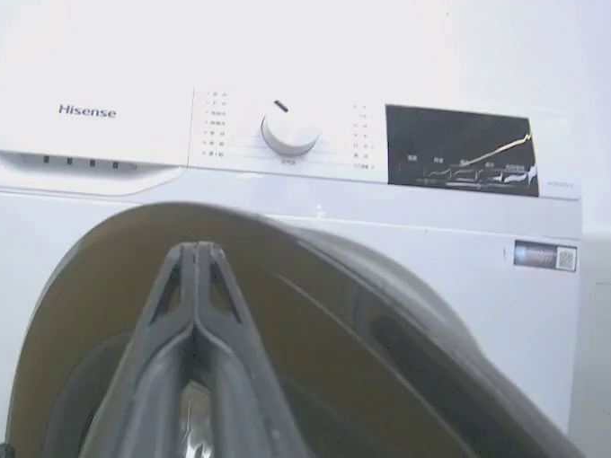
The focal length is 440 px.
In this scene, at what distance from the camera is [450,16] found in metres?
0.989

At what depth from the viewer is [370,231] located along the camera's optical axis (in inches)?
18.19

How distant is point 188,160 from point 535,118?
36.9 centimetres

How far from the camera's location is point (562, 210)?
0.508 metres

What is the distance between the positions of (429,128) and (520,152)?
0.100 meters

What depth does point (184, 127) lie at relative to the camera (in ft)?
1.383

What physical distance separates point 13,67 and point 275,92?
263 mm

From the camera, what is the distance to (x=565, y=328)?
1.642 ft

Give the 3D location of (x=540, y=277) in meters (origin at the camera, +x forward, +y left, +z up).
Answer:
(0.499, -0.231, -0.049)

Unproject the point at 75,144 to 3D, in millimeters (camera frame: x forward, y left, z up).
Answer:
(387, 220, 82)

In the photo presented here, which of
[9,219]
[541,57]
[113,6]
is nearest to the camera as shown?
[9,219]

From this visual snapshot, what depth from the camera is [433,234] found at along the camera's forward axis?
18.87 inches

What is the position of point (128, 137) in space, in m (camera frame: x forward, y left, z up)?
(0.404, 0.172, 0.090)

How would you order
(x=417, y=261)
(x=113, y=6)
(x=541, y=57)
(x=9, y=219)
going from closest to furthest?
(x=9, y=219)
(x=417, y=261)
(x=113, y=6)
(x=541, y=57)

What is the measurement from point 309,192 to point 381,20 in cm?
66.1

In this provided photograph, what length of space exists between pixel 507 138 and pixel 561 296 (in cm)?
17.0

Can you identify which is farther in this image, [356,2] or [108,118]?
[356,2]

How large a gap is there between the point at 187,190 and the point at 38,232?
0.149 meters

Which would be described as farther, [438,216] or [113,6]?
[113,6]

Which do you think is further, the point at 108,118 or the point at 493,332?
the point at 493,332

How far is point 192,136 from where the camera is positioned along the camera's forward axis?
1.387ft

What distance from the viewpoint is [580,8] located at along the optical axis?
3.347ft

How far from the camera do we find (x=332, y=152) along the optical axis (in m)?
0.460
